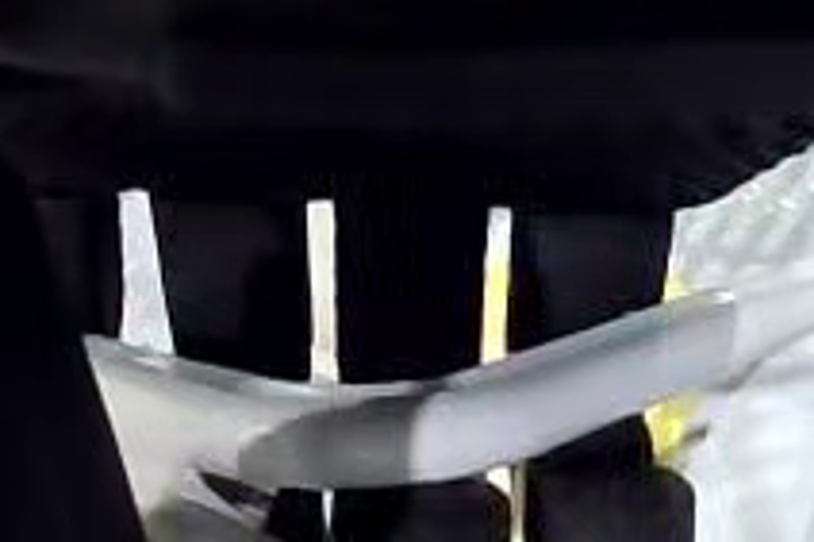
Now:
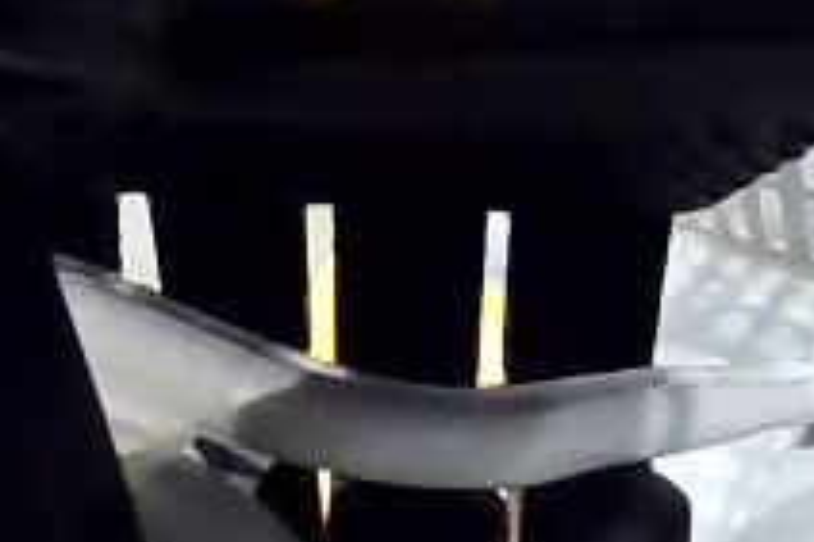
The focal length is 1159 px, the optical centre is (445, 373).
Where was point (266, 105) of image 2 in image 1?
on the gripper
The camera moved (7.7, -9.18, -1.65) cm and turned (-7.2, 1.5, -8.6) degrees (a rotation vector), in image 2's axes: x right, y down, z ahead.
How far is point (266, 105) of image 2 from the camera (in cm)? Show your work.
In image 1: it moves with the camera, so can't triangulate
Depth ≈ 6.2 cm
